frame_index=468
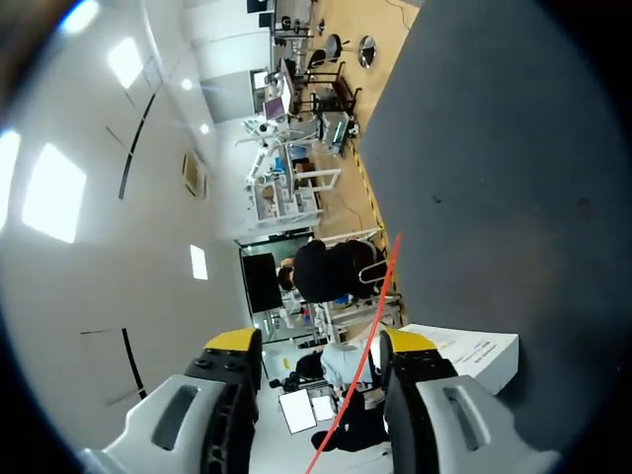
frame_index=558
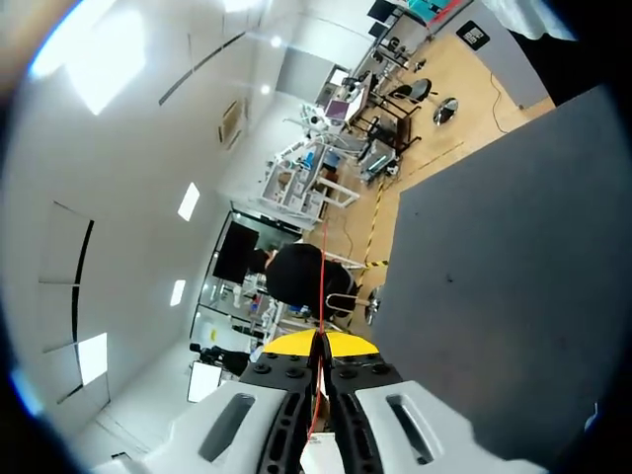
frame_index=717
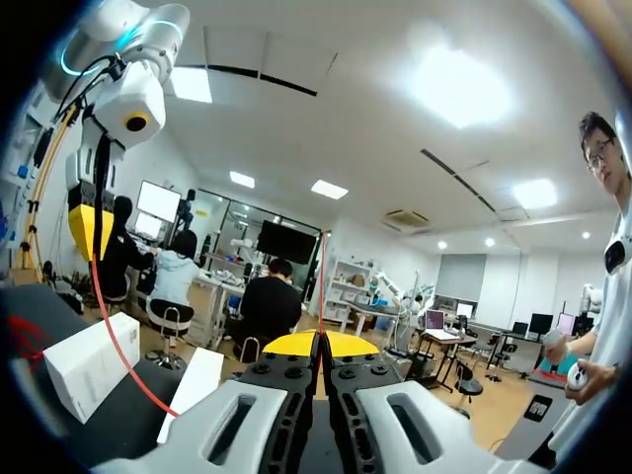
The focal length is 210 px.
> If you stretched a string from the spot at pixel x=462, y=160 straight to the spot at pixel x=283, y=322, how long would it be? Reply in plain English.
The distance is about 2.38 meters.
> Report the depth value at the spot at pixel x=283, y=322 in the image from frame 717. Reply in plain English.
The spot at pixel x=283, y=322 in the image from frame 717 sits about 1.33 meters away.
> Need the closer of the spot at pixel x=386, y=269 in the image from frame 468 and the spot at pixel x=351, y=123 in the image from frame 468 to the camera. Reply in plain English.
The nearer one is the spot at pixel x=386, y=269 in the image from frame 468.
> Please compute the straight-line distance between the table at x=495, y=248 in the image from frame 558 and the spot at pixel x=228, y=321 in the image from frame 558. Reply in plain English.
Straight line: 6.13 meters.
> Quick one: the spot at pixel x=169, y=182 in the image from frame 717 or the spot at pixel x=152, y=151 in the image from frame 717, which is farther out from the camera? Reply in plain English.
The spot at pixel x=169, y=182 in the image from frame 717 is farther.
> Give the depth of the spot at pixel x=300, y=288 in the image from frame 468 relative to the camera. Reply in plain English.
Roughly 1.45 meters.
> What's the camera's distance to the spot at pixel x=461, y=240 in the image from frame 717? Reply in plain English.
It's 4.07 meters away.
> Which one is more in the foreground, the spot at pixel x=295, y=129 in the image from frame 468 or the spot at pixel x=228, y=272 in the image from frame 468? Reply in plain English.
The spot at pixel x=295, y=129 in the image from frame 468 is closer.
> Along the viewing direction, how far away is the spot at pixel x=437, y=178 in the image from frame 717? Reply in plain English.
About 2.33 meters from the camera.
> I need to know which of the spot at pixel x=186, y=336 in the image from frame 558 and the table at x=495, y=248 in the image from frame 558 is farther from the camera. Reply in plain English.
The spot at pixel x=186, y=336 in the image from frame 558, I'd say.
